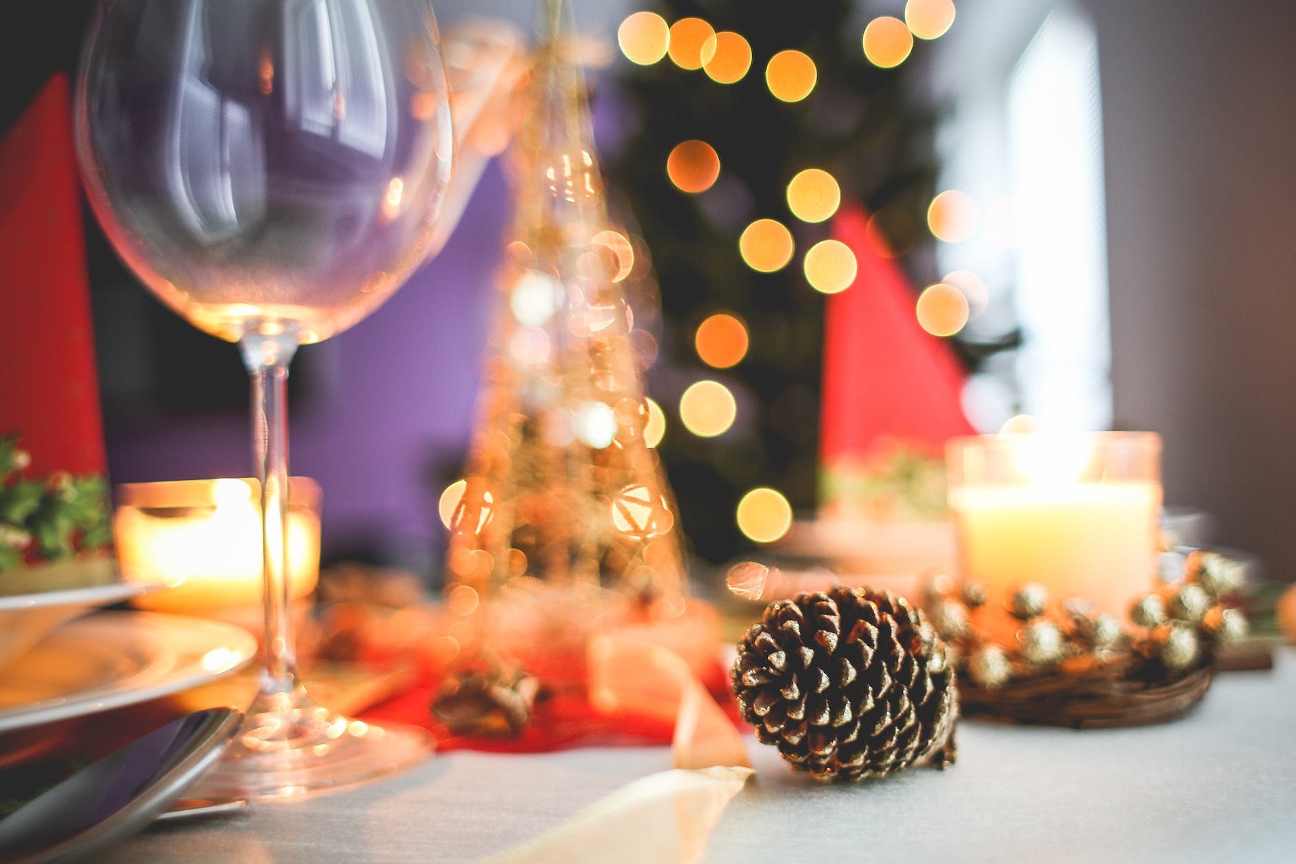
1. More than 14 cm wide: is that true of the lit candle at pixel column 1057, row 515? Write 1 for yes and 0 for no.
0
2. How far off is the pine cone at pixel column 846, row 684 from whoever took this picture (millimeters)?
277 mm
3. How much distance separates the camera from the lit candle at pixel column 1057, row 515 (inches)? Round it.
15 in
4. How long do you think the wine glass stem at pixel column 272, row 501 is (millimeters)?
96 mm
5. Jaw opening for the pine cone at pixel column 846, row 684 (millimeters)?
45 mm
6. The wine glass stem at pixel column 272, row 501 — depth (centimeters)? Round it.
31 cm
